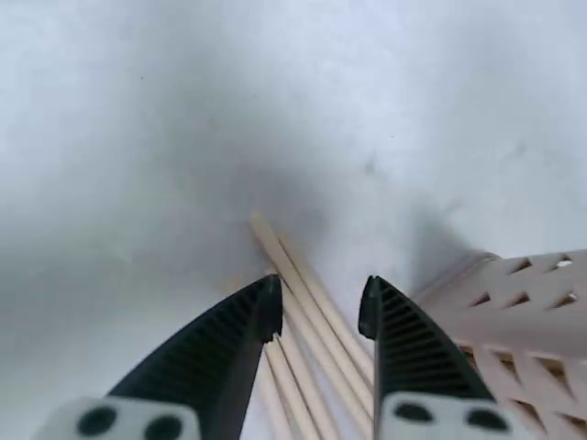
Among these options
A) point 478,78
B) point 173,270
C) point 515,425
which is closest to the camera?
point 515,425

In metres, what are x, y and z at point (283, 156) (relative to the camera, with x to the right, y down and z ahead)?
(-0.002, -0.027, 0.197)

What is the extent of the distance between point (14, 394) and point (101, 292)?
4.3 centimetres

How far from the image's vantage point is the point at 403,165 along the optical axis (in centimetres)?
21.9

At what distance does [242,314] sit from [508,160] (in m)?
0.206

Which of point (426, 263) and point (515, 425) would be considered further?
point (426, 263)

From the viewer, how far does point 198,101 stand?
18.4cm

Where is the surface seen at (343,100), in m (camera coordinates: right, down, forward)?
(0.028, -0.058, 0.213)

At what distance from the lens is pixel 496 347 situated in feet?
0.452

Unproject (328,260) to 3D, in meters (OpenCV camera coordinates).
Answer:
(0.019, 0.022, 0.197)

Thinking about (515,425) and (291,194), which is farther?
(291,194)

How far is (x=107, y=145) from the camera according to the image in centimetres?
16.6

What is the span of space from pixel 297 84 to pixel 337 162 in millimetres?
43

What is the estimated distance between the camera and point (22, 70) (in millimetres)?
158

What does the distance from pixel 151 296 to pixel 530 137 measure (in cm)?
23.8

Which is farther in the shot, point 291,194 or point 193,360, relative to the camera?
point 291,194

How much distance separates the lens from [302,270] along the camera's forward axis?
7.39 inches

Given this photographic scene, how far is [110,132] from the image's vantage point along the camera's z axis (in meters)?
0.167

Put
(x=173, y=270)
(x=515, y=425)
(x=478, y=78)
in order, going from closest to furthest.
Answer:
(x=515, y=425) < (x=173, y=270) < (x=478, y=78)

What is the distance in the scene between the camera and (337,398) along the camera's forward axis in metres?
0.184

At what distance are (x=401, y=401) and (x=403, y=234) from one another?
0.473ft

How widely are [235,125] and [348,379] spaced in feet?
0.408

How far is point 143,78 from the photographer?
176 mm
